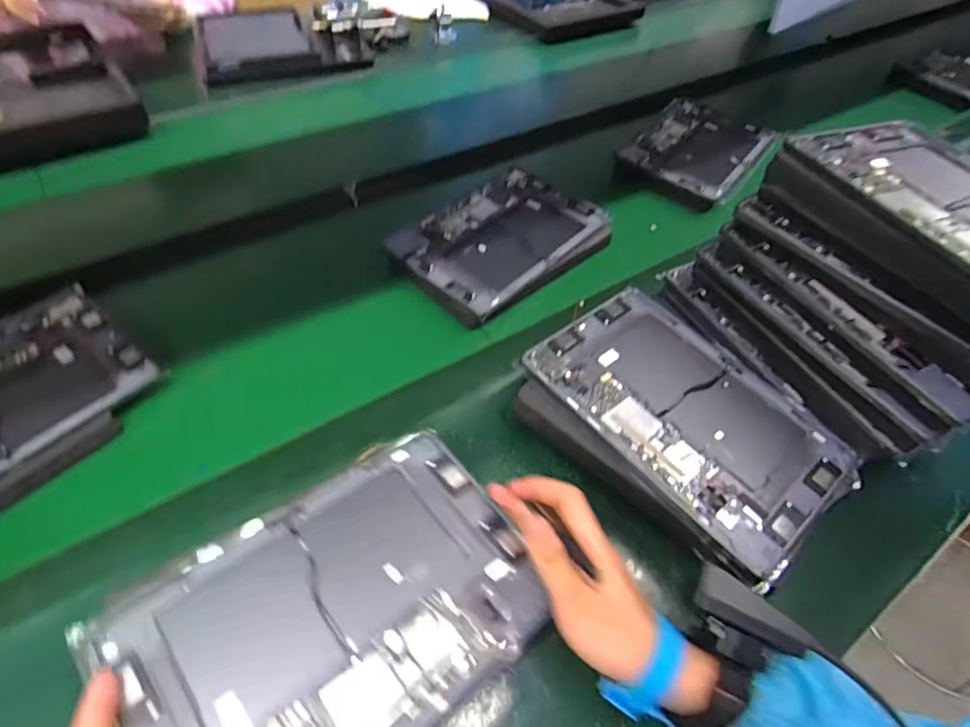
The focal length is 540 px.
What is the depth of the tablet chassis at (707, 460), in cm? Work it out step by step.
Edges: (529, 347), (797, 551)
Physical size ≈ 30.1 cm
Size in pixels = sqrt((797 - 529)^2 + (551 - 347)^2) = 337 px
Distance from the camera = focal length * physical size / size in pixels = 540 * 30.1 / 337 = 48.2 cm
